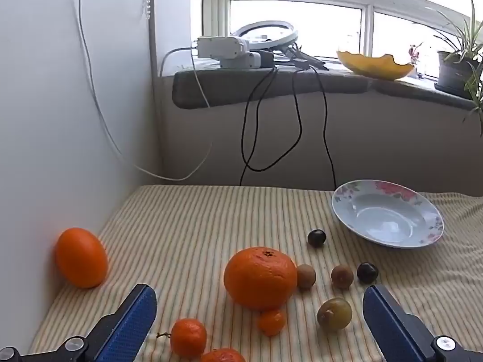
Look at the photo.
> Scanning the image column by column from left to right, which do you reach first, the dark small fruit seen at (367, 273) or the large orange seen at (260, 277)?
the large orange
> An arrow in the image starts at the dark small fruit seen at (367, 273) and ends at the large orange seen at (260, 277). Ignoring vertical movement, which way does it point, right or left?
left
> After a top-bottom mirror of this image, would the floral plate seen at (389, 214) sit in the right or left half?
right
